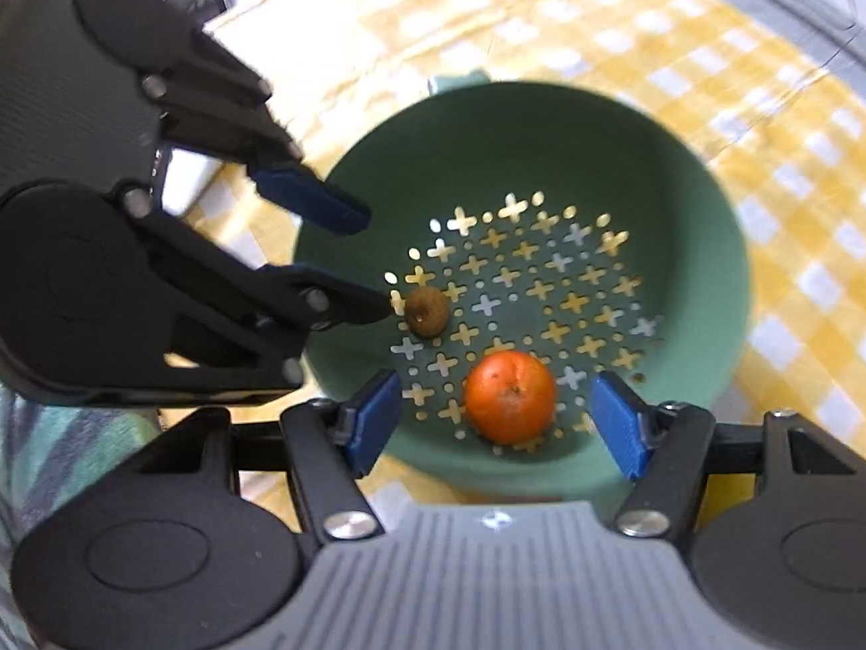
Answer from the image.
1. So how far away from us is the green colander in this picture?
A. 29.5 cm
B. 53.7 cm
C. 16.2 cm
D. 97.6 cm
A
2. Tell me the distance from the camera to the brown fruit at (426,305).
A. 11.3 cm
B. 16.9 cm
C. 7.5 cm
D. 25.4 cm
D
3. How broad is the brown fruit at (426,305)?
2.3 cm
